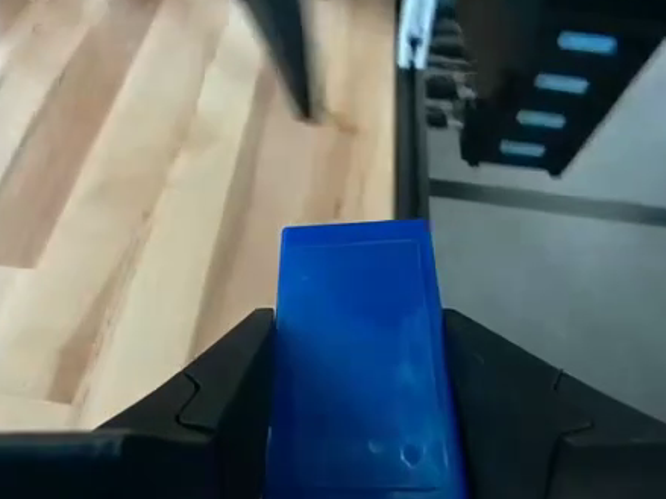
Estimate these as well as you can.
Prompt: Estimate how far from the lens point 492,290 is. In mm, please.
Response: 1287 millimetres

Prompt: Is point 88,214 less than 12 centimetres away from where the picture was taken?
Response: no

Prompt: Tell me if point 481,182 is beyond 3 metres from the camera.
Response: no

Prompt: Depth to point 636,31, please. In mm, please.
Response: 422 millimetres

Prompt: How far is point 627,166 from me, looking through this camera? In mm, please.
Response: 1601 millimetres

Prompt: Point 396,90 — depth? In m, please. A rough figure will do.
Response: 0.35 metres

